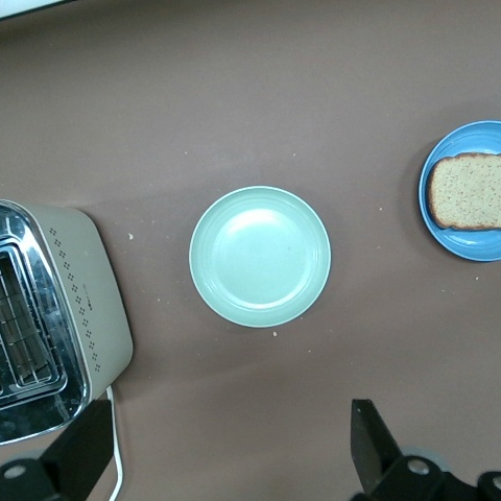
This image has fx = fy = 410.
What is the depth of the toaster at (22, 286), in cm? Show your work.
Real size ≈ 24.3 cm
Opposite edges: (9, 201), (45, 433)
Size in pixels = √((45 − 9)² + (433 − 201)²) = 235 px
Distance = focal length × real size ÷ size in pixels = 410 × 24.3 ÷ 235 = 42.4 cm
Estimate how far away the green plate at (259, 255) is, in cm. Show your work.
Real size ≈ 19.8 cm
Opposite edges: (197, 225), (323, 288)
Size in pixels = √((323 − 197)² + (288 − 225)²) = 141 px
Distance = focal length × real size ÷ size in pixels = 410 × 19.8 ÷ 141 = 57.6 cm
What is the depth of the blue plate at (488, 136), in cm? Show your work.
Real size ≈ 19.9 cm
Opposite edges: (487, 121), (487, 260)
Size in pixels = 260 − 121 = 139 px
Distance = focal length × real size ÷ size in pixels = 410 × 19.9 ÷ 139 = 58.7 cm
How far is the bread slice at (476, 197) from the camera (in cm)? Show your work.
Real size ≈ 10.8 cm
Opposite edges: (476, 152), (477, 228)
Size in pixels = √((477 − 476)² + (228 − 152)²) = 76 px
Distance = focal length × real size ÷ size in pixels = 410 × 10.8 ÷ 76 = 58.3 cm
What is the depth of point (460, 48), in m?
0.58
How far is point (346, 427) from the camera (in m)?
0.61
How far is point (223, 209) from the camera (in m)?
0.57
